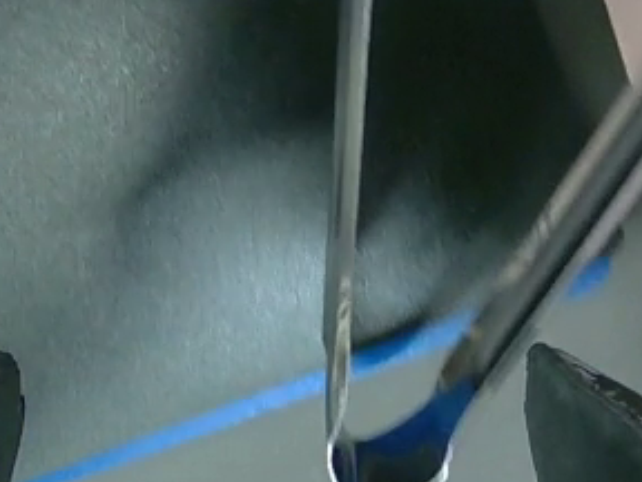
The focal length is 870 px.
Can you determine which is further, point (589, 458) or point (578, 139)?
point (578, 139)

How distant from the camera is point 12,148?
0.17m

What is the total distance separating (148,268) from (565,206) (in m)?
0.08

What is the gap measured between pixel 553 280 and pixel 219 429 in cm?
8.1

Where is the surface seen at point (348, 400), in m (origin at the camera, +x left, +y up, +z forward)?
(-0.006, -0.034, 0.187)

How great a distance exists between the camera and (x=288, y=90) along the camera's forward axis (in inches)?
6.16

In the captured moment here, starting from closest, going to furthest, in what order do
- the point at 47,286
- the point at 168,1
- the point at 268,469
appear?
the point at 168,1 < the point at 47,286 < the point at 268,469

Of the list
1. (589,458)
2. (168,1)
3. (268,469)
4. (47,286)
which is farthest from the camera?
(268,469)

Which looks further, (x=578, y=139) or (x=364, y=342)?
(x=364, y=342)

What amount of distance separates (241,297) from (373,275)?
0.088ft

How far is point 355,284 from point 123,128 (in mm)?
54

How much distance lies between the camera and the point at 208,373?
0.18 meters

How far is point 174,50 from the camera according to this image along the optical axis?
0.509ft

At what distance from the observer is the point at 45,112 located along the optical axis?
0.16 m

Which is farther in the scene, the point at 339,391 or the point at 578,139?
the point at 339,391

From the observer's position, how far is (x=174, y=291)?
0.573ft

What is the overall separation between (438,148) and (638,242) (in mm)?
44

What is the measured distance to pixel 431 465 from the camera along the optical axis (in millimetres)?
191

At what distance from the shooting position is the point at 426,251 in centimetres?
16.8

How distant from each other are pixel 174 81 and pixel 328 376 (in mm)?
68

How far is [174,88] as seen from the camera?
0.16 metres

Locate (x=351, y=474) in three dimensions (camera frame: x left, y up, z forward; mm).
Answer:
(-7, -52, 194)

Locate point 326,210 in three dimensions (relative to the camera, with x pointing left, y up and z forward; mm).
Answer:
(-1, 6, 165)
